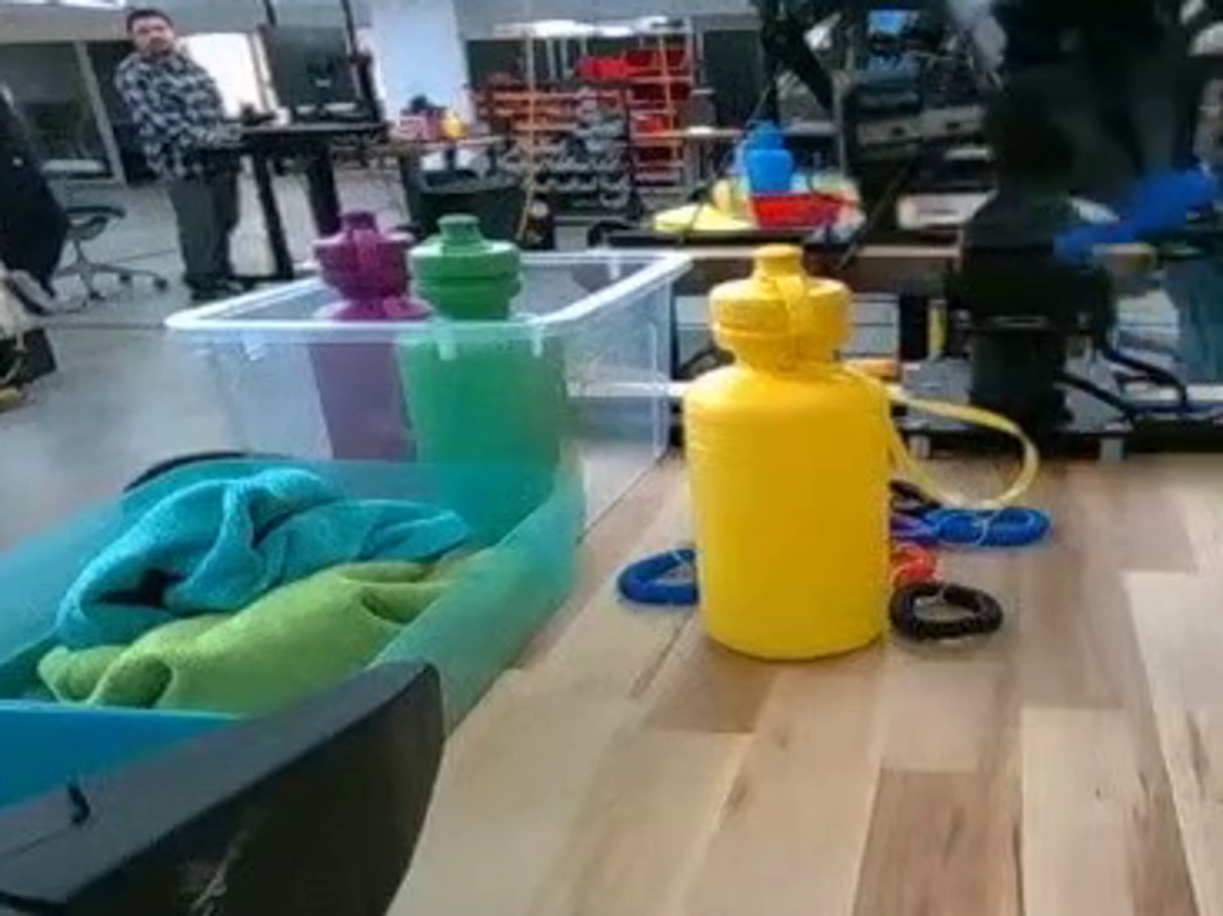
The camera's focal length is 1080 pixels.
Please check if the yellow bottle located at (784, 418)'s width goes beyond 3.6 cm.
Yep
Tell me the actual length of the yellow bottle located at (784, 418). Reply in plain English.
Measured end to end, the yellow bottle located at (784, 418) is approximately 18.1 cm.
In this image, which is closer: the green bottle located at (481, 364) or the teal cloth located at (238, 534)? Reply in plain English.
From the camera's viewpoint, the closer of the green bottle located at (481, 364) and the teal cloth located at (238, 534) is the teal cloth.
How far does the yellow bottle located at (784, 418) lie from the point of view of this shot? Reply in plain English.
Along the camera's viewing axis, the yellow bottle located at (784, 418) is 44.8 cm out.
